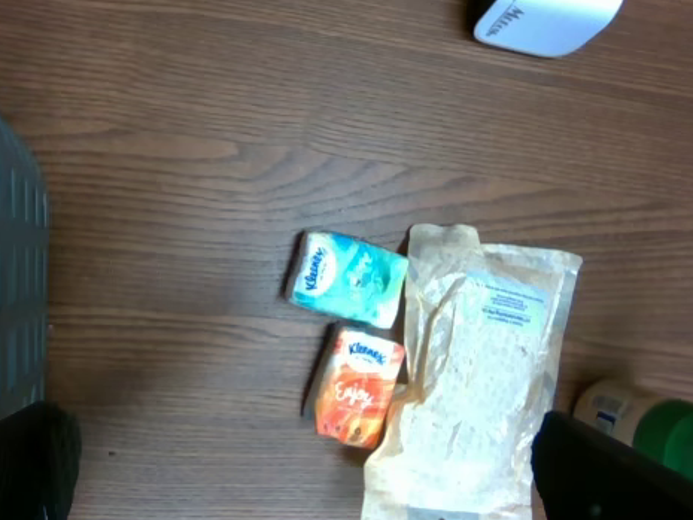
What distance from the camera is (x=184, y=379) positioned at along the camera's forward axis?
1.068ft

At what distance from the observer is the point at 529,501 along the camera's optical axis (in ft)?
1.280

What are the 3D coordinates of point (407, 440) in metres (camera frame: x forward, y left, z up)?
(0.336, -0.041, -0.124)

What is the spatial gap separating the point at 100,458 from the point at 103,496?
2.7cm

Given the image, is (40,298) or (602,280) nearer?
(40,298)

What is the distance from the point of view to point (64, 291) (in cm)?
30.3

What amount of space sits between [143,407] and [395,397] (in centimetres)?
17.4

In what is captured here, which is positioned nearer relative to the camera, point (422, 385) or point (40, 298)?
point (40, 298)

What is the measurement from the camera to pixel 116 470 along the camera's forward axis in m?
0.313

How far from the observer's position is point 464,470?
35.4 cm

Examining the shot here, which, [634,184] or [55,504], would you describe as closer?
[55,504]

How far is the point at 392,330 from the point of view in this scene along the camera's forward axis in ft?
1.155

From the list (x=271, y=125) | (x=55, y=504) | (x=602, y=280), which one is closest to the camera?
(x=55, y=504)

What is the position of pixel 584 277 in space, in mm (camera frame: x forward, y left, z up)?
(419, -197, -15)

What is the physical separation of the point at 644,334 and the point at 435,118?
26.1 centimetres

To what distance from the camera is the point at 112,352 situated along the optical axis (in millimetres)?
312

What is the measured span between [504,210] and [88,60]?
32.4 centimetres

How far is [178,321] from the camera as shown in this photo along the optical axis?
1.063 feet

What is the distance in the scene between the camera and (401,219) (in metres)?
0.372

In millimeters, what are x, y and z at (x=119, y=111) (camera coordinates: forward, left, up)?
(312, 152, 100)

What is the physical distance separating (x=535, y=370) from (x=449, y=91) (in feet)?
0.724

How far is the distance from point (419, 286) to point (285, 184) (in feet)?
0.392

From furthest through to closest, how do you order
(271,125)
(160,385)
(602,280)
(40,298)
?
1. (602,280)
2. (271,125)
3. (160,385)
4. (40,298)
